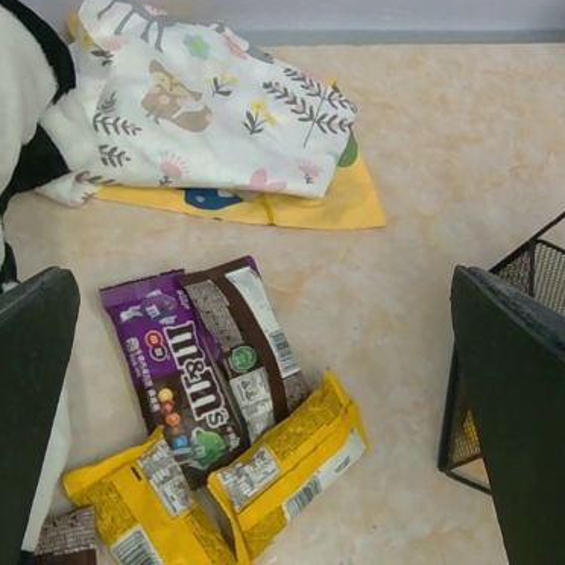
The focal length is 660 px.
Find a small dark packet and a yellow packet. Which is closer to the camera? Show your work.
Small dark packet: at (227, 292), depth ≈ 46.4 cm
Yellow packet: at (307, 450), depth ≈ 41.4 cm
Depths: 41.4 < 46.4
Closer: yellow packet
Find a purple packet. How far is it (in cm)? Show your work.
Position in the image: (169, 344)
Endpoints: (137, 393), (216, 365)
Size in pixels = √((216 - 137)² + (393 - 365)²) = 84 px
Real size ≈ 5.4 cm
Distance from the camera = focal length × real size / size in pixels = 660 × 5.4 / 84 = 42.4 cm
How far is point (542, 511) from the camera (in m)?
0.10
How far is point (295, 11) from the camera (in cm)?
68.0
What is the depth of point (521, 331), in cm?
11.1
